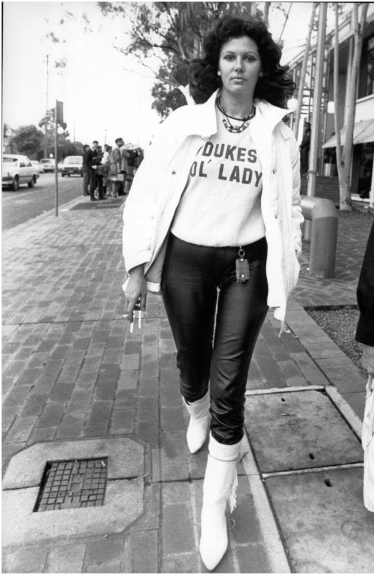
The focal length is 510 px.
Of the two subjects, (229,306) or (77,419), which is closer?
(229,306)

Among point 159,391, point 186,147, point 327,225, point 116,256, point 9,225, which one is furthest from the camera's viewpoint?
point 9,225

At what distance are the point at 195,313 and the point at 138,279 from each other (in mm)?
302

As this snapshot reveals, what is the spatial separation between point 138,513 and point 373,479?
1.05m

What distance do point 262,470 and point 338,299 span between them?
11.3 ft

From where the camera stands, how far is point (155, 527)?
7.37 ft

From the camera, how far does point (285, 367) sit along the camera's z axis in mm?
3883

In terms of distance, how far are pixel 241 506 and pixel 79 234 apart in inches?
349

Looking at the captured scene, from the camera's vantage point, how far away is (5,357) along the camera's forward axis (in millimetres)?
4180

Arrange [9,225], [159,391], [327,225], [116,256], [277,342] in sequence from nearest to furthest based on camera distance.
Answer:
[159,391]
[277,342]
[327,225]
[116,256]
[9,225]

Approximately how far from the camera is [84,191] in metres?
20.3

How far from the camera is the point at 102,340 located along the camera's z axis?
454 cm

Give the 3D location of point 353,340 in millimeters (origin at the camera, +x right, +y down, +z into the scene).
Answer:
(1499, 479, 4594)

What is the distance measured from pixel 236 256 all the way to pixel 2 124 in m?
1.70

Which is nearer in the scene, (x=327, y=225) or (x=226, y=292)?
(x=226, y=292)

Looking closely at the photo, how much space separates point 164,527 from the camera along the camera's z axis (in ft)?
7.38

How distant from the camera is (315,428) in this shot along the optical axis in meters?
3.01

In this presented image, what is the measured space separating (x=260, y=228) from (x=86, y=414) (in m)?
1.75

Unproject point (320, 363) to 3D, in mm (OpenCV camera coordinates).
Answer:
(1035, 586, 3949)

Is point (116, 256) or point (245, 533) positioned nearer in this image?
point (245, 533)

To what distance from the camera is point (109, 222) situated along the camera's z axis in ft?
40.3

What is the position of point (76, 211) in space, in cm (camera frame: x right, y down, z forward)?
(-320, -221, 1480)

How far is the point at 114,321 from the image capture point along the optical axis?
5047 millimetres
